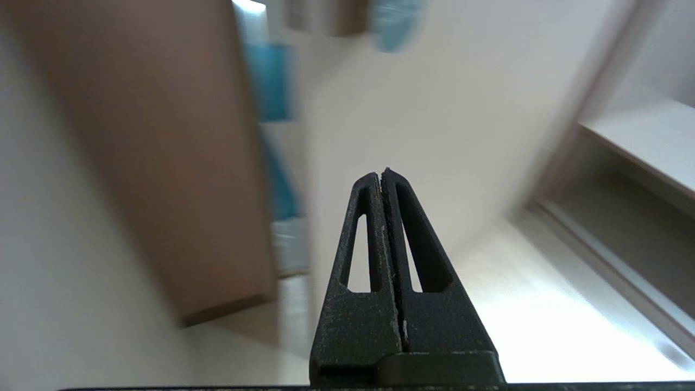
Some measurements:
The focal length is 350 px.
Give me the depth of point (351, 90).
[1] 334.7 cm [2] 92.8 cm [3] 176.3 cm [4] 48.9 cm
[4] 48.9 cm
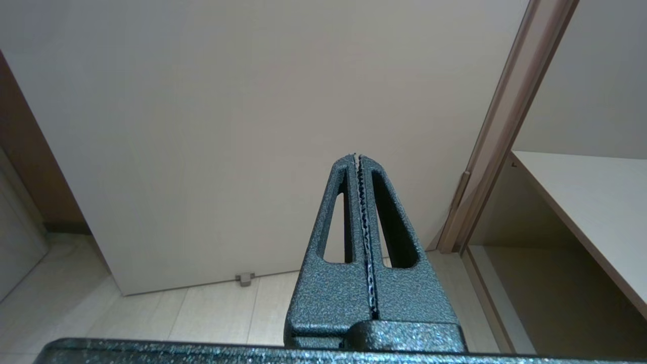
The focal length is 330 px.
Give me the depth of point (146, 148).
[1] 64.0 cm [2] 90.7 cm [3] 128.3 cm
[1] 64.0 cm
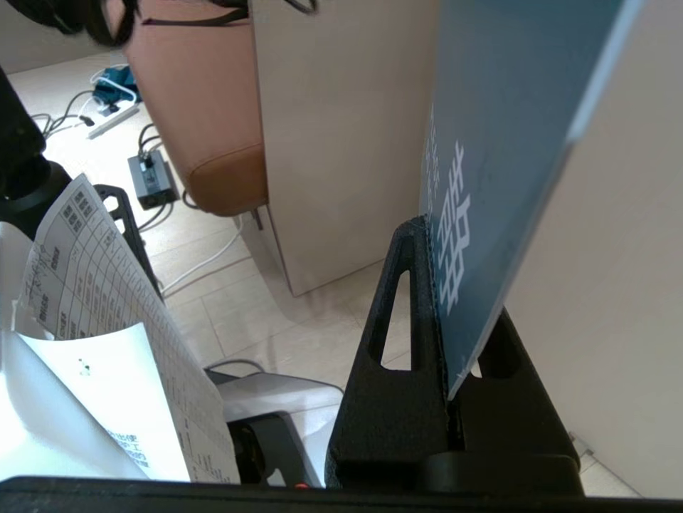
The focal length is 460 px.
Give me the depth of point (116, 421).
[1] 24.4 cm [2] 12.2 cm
[1] 24.4 cm
